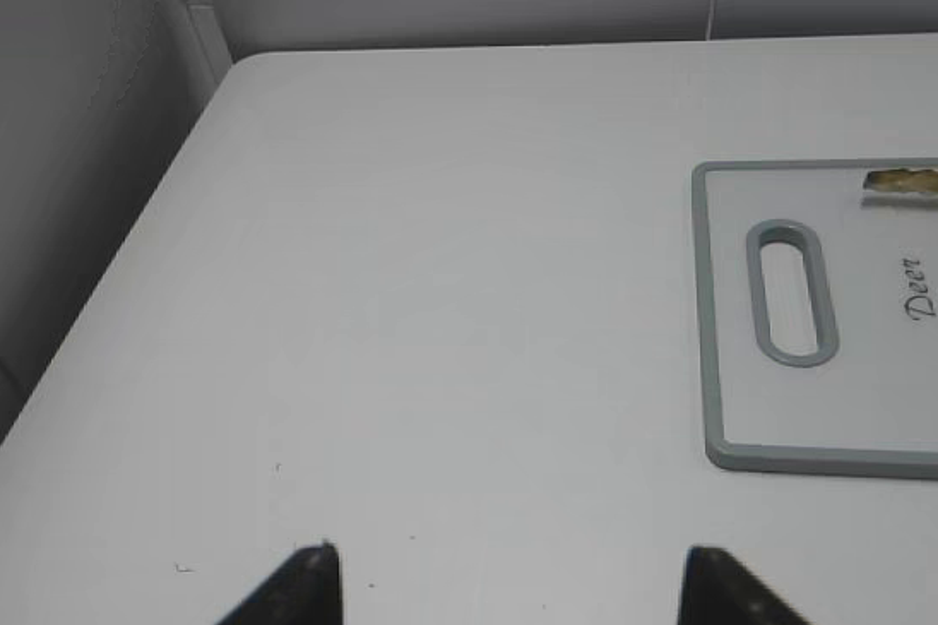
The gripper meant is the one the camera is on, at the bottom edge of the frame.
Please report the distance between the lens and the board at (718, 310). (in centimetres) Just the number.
45.6
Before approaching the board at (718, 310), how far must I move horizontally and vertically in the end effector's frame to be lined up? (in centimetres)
11.8 to the right; 5.1 down
